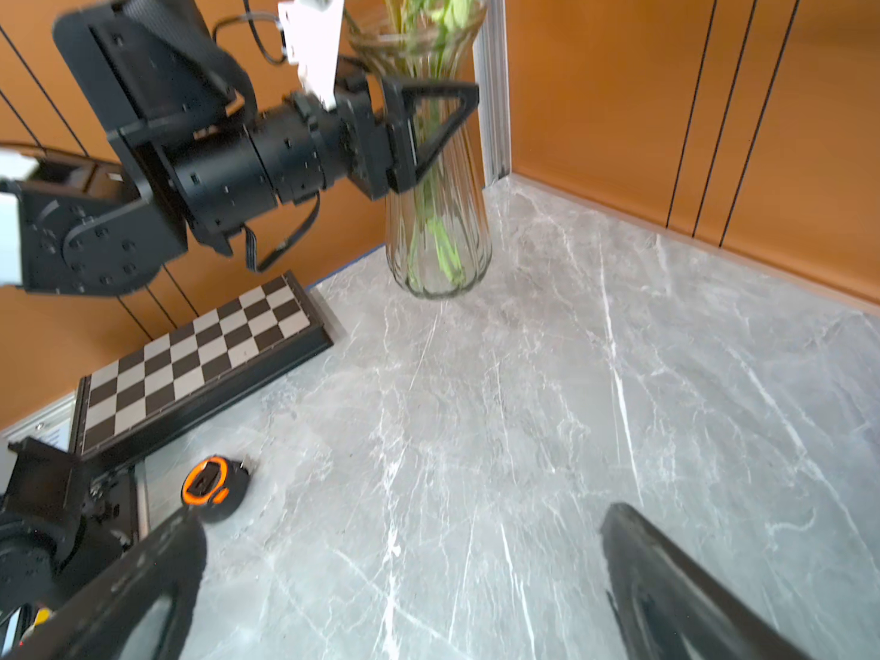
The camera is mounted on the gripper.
Seen from the camera, the orange-and-black tape measure lies at a depth of 39.0 centimetres.
Relative to the jaws, the side-to-side position of the orange-and-black tape measure is 17.8 centimetres to the left.
